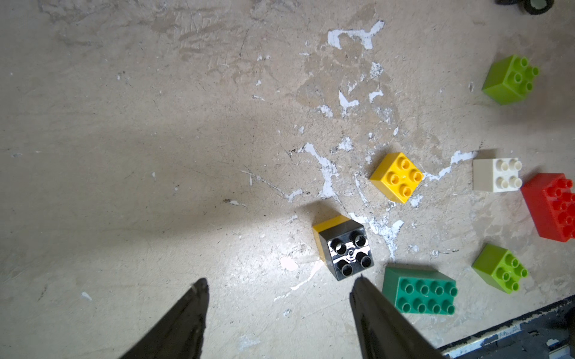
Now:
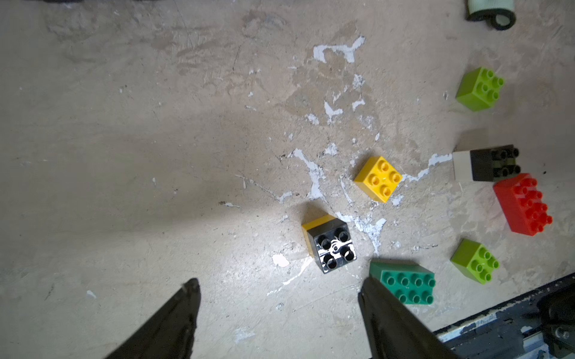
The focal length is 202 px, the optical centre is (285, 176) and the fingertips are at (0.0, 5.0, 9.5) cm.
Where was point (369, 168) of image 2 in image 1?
[388, 165]
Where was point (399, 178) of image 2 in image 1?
[420, 176]
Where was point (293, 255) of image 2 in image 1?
[302, 258]
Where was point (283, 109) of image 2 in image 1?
[294, 100]
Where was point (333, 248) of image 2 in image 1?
[348, 253]
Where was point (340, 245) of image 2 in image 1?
[356, 250]
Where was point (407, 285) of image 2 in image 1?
[426, 294]
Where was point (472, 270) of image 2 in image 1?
[497, 279]
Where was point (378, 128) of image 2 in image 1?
[397, 122]
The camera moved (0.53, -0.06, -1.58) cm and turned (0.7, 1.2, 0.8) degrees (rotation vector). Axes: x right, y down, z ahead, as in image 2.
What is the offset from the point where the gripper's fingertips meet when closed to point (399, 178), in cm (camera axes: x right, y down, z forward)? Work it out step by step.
Same point in image 1: (420, 176)
Lens distortion: small
Without the rotation = (420, 176) rotated by (-0.7, -1.2, -0.8) degrees = (414, 177)
Parallax in x = 414 - 399 = 15 px
Pixels from centre = 414 - 285 = 129 px
Depth = (focal length * move right - pixels from centre * move ahead) / parallax = (202 * 0.53 - 129 * (-1.58)) / 15 = (107.06 - (-203.82)) / 15 = 310.88 / 15 = 20.7 cm
Right of the camera = (x - centre x) * depth / focal length = (399 - 285) * 20.7 / 202 = 11.7 cm
Down from the camera = (y - centre y) * depth / focal length = (178 - 176) * 20.7 / 202 = 0.2 cm
Offset = (right, down, depth) - fingertips = (11.7, 0.2, 20.7) - (0.0, 5.0, 9.5) = (11.7, -4.8, 11.2) cm
Is that point where the fingertips would close? no
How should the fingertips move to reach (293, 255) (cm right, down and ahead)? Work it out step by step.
Same point in image 1: (302, 258)
Lens distortion: small
Without the rotation = (302, 258) rotated by (-0.7, -1.2, -0.8) degrees = (299, 261)
Parallax in x = 299 - 293 = 6 px, too small to triangulate
Estimated depth ~ 20.4 cm
Right of the camera ~ 0.8 cm
Down from the camera ~ 7.5 cm
Offset = (right, down, depth) - fingertips = (0.8, 7.5, 20.4) - (0.0, 5.0, 9.5) = (0.8, 2.5, 10.9) cm
Is that point where the fingertips would close? no
